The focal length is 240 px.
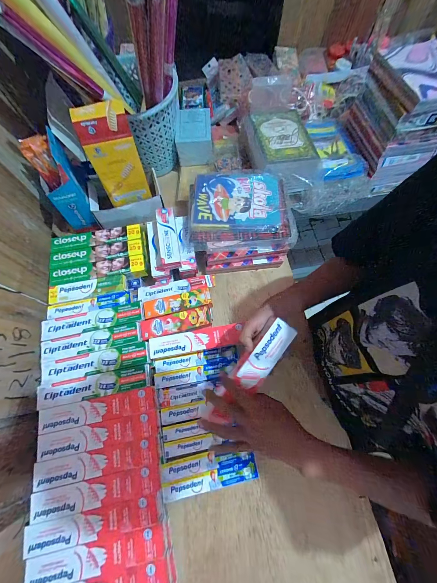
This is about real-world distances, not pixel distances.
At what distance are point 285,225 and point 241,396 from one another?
0.396 metres

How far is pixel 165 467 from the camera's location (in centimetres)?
47.7

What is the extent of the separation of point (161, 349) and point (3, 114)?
68.5cm

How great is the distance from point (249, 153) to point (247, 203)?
161 millimetres

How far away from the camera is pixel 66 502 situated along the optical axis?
16.67 inches

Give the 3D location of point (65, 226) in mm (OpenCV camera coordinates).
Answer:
(-457, -192, 708)

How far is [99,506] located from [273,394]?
0.389 m

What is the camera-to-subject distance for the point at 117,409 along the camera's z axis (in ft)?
1.559

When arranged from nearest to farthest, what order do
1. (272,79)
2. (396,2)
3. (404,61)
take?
(404,61)
(272,79)
(396,2)

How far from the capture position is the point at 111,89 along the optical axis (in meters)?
0.560

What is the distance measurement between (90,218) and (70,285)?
199 mm

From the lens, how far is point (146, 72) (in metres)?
0.491

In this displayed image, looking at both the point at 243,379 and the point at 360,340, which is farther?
the point at 243,379

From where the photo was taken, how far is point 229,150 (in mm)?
738

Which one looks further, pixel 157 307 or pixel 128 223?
pixel 128 223

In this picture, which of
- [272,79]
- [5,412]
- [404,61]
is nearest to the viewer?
[5,412]

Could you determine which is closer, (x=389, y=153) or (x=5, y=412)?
(x=5, y=412)

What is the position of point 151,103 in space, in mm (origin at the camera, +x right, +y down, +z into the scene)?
(-165, -461, 583)

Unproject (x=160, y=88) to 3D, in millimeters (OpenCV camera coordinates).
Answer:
(-132, -466, 547)

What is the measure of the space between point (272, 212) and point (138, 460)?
0.596m

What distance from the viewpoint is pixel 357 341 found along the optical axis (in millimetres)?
346

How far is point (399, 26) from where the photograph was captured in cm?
95.3

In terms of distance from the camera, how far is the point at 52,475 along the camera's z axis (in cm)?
43.8
